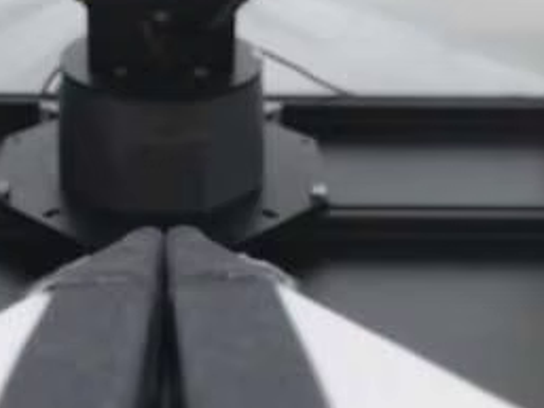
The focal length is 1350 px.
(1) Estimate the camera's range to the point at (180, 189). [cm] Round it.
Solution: 72
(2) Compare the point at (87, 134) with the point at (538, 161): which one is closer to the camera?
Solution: point at (87, 134)
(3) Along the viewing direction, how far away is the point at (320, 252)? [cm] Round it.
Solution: 76
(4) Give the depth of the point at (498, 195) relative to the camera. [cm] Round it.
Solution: 83
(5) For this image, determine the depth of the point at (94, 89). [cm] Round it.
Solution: 70
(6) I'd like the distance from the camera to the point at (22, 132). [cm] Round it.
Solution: 91
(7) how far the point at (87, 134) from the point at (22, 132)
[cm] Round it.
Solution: 21
